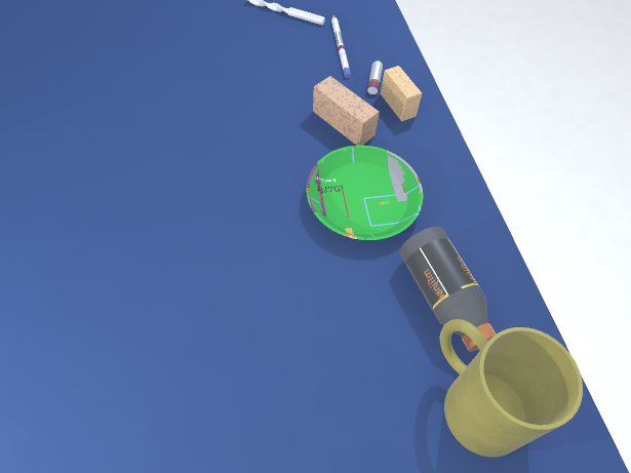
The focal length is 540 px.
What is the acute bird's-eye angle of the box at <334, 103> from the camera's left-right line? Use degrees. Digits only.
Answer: 46
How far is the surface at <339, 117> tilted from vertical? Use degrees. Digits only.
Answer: 0
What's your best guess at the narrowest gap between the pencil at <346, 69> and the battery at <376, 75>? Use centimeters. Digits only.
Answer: 2.5
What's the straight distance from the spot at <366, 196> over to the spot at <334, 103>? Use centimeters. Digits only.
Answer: 12.0
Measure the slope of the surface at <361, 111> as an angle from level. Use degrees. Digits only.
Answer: 0
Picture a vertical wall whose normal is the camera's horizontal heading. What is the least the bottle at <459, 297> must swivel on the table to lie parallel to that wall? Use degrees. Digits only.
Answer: 67
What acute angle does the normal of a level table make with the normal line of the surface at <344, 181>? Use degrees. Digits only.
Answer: 0
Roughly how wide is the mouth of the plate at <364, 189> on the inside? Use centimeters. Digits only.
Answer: 12.4
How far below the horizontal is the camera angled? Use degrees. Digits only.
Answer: 59
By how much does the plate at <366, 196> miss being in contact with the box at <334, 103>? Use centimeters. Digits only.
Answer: 1.1
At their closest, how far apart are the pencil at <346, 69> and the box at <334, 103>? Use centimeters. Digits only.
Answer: 4.8
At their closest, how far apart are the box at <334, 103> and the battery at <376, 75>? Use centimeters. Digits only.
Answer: 4.7
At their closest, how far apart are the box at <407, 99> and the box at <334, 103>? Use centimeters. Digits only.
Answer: 4.3
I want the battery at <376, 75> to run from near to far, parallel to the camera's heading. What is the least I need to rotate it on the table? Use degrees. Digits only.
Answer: 8
